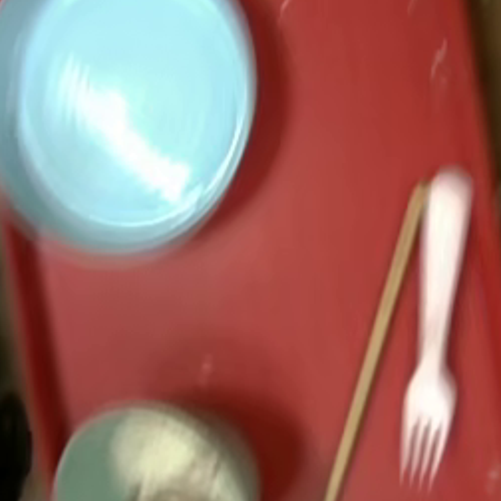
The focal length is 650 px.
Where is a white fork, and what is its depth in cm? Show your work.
Pixel: (430, 392)
Edge pixels: (421, 483), (453, 170)
Size in the image = √((453 − 421)² + (483 − 170)²) = 315 px
Actual size ≈ 17.3 cm
Distance = focal length × actual size / size in the image = 650 × 17.3 / 315 = 35.7 cm
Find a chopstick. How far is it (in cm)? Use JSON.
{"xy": [408, 233], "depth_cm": 34.8}
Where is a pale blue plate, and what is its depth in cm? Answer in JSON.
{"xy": [116, 68], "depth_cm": 38.6}
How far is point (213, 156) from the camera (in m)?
0.37
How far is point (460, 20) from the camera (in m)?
0.33
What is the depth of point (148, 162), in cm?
38.4
